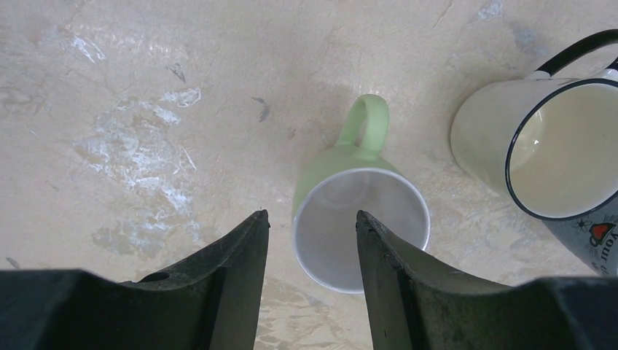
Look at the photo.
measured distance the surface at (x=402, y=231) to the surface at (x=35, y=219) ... 12 inches
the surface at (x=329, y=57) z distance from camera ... 10 inches
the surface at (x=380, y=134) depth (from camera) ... 7 inches
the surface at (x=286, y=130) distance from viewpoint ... 10 inches
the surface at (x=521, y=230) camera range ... 12 inches
